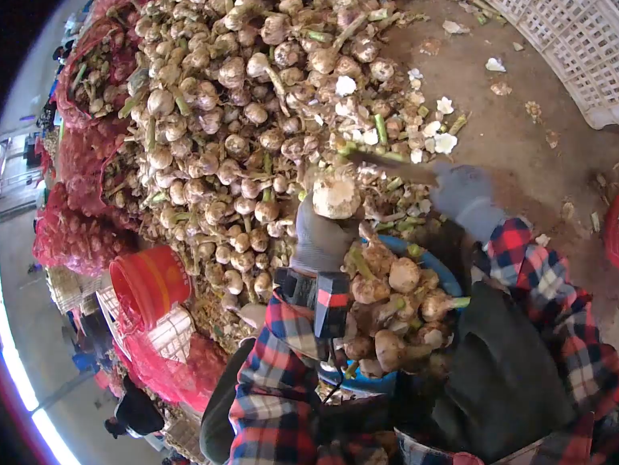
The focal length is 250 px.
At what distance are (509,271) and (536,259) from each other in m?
0.04

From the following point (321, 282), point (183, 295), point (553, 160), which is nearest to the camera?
point (321, 282)

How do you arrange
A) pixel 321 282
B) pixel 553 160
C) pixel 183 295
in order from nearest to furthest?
pixel 321 282 < pixel 553 160 < pixel 183 295

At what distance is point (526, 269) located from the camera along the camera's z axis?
0.20 meters

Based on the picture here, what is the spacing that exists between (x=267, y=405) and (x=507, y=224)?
346 mm

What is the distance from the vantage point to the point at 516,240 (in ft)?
0.68

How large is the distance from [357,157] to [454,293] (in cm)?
26.9

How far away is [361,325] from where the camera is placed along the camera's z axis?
375 millimetres

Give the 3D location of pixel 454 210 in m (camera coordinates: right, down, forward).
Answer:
(0.184, -0.028, 0.276)

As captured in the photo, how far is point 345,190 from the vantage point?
0.868 ft

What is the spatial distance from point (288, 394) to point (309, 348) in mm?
68

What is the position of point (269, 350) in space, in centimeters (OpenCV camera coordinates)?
(-5.2, 13.6, 26.3)

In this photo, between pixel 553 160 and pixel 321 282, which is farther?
pixel 553 160

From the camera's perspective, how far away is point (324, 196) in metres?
0.26

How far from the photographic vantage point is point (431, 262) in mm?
356

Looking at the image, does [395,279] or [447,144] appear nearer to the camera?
[395,279]

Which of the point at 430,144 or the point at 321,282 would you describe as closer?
the point at 321,282

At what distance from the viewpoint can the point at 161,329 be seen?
77.5 centimetres

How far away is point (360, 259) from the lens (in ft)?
1.12

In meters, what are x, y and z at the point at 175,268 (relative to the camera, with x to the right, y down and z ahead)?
(-0.468, 0.120, 0.751)

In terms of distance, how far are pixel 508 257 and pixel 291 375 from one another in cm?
28.8

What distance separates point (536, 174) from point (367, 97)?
38.0 centimetres

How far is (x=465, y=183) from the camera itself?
0.829 feet
